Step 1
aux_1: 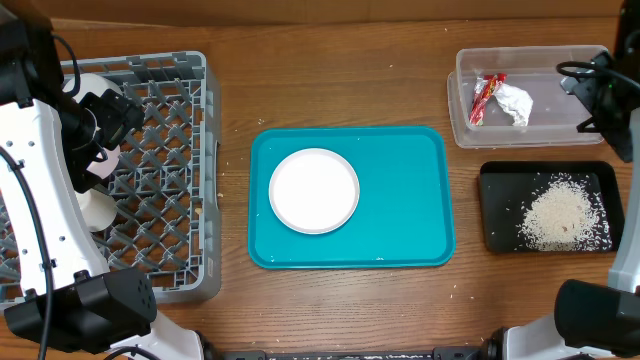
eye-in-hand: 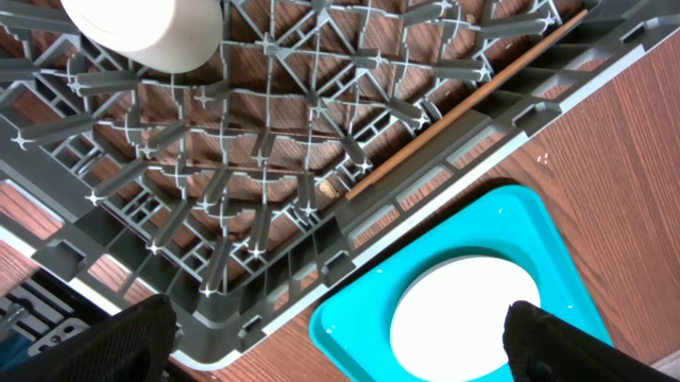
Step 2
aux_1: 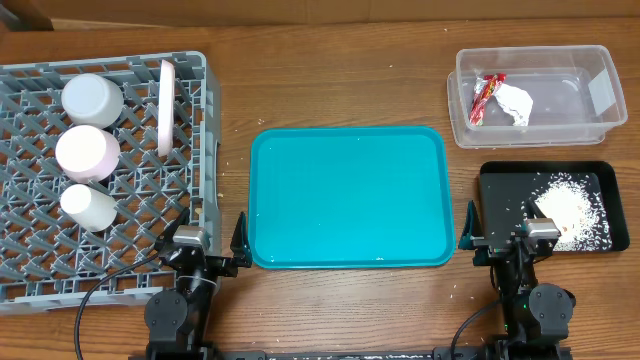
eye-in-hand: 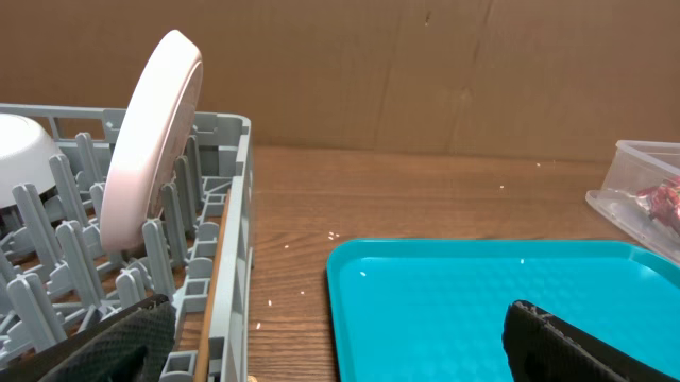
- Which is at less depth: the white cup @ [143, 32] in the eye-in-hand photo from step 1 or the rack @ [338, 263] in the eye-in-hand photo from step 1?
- The white cup.
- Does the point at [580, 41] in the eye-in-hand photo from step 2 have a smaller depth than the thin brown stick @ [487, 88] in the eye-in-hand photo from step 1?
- Nope.
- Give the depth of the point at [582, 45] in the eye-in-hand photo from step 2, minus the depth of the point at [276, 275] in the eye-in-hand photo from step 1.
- 249 mm.
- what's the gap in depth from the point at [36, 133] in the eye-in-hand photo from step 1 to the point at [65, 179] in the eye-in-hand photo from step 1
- 61 mm.
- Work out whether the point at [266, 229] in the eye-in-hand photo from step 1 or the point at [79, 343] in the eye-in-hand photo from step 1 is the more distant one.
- The point at [266, 229] in the eye-in-hand photo from step 1.
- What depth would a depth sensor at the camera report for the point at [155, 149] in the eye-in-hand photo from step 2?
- 224 mm.
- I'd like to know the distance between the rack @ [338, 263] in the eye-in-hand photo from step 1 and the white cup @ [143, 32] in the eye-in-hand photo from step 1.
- 202 mm.
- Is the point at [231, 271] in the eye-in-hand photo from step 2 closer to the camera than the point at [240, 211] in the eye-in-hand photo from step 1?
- Yep.
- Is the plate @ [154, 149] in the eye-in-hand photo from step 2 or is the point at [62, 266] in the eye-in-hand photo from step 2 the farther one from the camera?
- The point at [62, 266] in the eye-in-hand photo from step 2.
